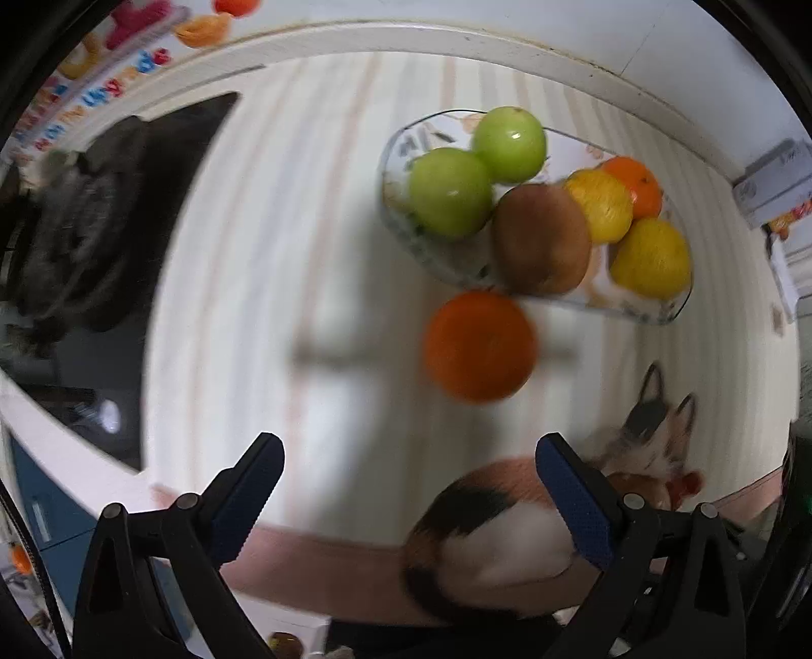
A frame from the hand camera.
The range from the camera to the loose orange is 15.2 centimeters.
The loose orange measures 6.1 centimeters across.
